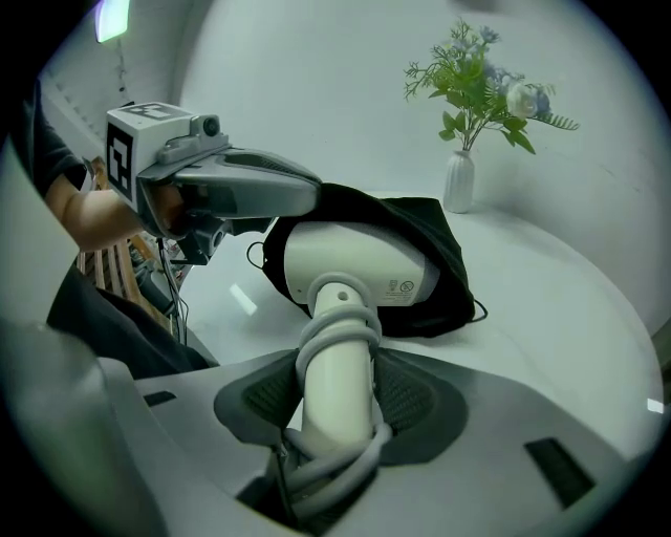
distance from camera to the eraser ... Not in the image
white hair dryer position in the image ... (361, 266)
